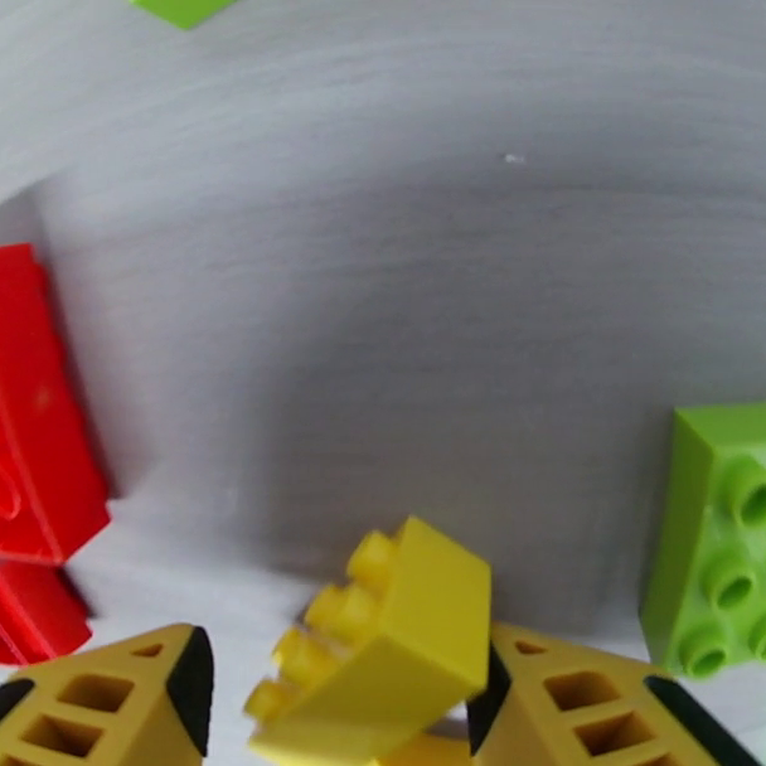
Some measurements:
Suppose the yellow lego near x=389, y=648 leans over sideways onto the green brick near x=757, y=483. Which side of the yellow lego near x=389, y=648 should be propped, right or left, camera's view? right
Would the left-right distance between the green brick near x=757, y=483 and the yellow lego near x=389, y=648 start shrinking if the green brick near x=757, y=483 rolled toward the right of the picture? no
